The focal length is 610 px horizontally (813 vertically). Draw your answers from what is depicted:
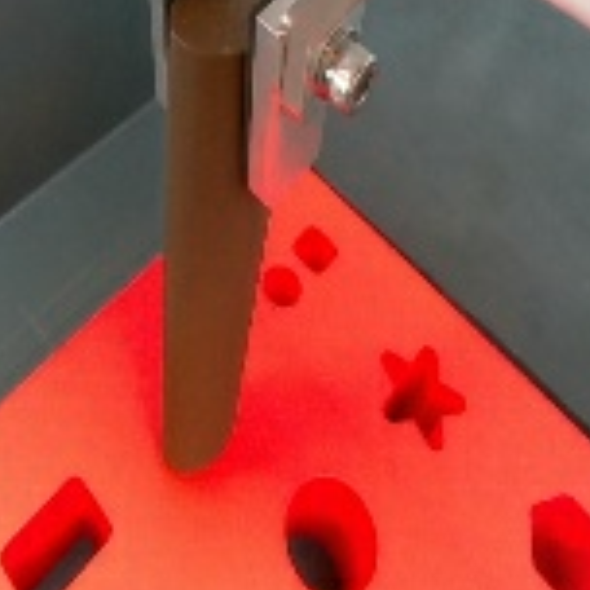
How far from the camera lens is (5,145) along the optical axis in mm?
313

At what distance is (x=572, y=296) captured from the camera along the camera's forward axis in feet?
1.106

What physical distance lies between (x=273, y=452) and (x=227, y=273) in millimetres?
103

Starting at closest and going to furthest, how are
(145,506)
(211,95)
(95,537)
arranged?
(211,95) < (145,506) < (95,537)

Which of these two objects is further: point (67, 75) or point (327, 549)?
point (67, 75)

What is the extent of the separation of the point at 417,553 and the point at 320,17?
17.7 centimetres

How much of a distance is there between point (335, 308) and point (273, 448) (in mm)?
62

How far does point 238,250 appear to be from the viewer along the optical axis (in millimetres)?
152

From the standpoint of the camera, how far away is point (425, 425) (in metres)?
0.294

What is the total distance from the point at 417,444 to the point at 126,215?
18.7 centimetres

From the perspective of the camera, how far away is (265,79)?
0.115 m

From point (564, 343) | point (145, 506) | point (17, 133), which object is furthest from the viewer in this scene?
point (564, 343)

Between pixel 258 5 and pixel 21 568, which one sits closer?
pixel 258 5

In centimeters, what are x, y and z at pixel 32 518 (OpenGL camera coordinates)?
(-9.5, -6.2, -21.4)

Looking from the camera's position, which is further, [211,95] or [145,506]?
[145,506]

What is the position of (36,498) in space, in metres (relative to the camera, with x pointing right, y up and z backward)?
(-0.095, -0.057, -0.216)

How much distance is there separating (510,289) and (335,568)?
0.154 meters

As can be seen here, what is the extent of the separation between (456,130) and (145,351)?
0.204m

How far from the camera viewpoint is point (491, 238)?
35.0 cm

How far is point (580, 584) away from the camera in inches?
10.65

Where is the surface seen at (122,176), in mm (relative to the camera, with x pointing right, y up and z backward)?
(-105, 54, -356)

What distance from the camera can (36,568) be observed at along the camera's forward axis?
0.236m

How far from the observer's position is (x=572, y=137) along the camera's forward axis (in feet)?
1.096
